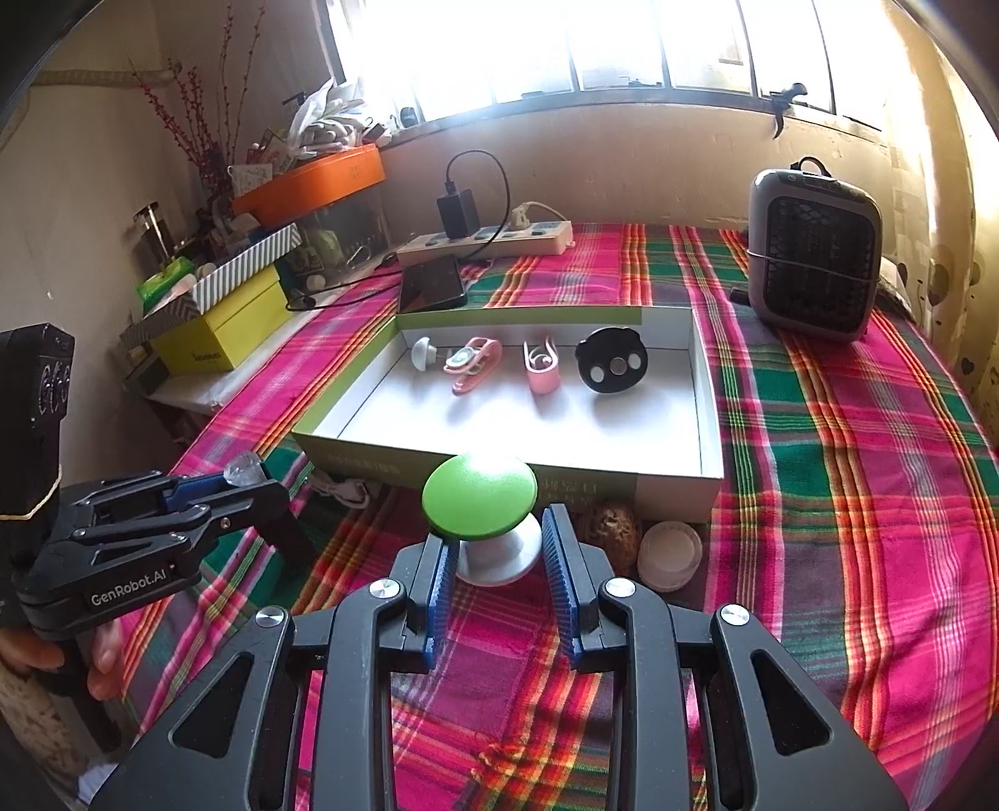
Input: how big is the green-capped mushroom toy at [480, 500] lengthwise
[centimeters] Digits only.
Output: 4.0
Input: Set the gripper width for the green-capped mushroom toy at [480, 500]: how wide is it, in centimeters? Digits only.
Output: 2.7
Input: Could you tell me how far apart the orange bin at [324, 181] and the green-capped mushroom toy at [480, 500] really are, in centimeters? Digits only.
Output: 58.5
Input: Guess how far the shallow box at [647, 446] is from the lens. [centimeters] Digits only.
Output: 20.1
